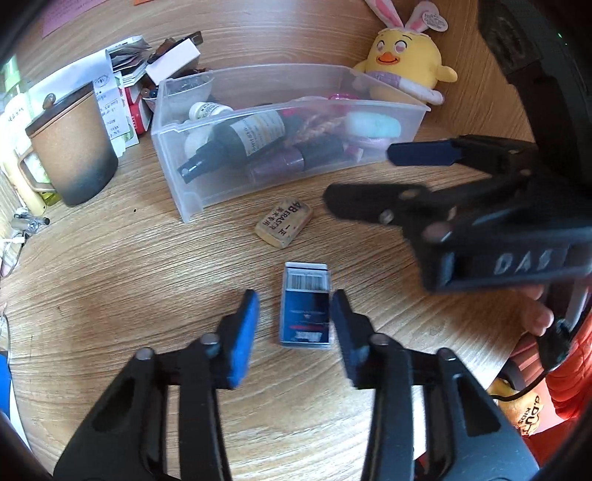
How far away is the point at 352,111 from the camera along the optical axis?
0.155 metres

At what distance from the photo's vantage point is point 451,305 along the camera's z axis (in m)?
0.134

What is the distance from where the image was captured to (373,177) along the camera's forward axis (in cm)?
21.3

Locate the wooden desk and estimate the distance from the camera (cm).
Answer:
[110,296], 11.7 cm

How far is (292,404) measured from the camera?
0.314 ft

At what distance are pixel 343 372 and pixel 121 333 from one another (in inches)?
5.45

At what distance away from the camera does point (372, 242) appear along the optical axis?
0.163 meters

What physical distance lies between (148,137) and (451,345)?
39.7 cm

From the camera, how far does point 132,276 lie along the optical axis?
12.9cm

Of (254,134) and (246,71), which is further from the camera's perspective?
(246,71)

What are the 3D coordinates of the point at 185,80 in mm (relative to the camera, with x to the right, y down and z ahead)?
(-125, -182, 191)

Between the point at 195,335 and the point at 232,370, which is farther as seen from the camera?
the point at 195,335

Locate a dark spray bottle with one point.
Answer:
[236,142]

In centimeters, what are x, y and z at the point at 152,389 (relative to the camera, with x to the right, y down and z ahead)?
(-4.7, 4.9, 5.1)

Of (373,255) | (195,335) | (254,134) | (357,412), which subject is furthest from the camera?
(373,255)

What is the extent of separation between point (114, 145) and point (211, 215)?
8.18 inches

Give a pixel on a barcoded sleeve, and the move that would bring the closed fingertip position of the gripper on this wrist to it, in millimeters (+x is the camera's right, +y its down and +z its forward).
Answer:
(306, 306), offset (6, 1, -12)

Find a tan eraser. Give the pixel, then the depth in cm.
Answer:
[283, 222], 15.4 cm

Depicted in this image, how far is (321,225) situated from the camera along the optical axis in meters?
0.169

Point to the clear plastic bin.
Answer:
[281, 122]

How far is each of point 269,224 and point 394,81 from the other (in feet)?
1.039

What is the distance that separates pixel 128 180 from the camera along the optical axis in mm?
188
